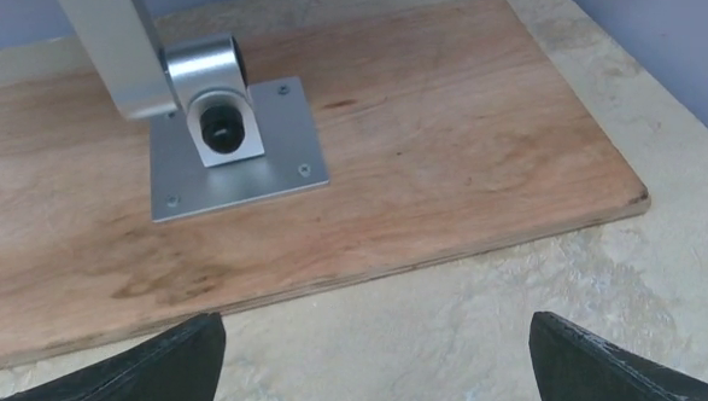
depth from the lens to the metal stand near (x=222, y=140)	285 mm
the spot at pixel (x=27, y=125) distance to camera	365 mm
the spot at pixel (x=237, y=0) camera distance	480 mm
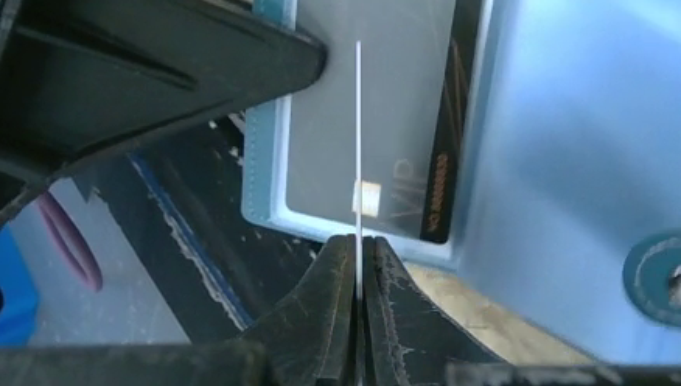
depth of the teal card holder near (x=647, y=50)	148 mm
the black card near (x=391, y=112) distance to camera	193 mm
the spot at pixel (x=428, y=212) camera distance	202 mm
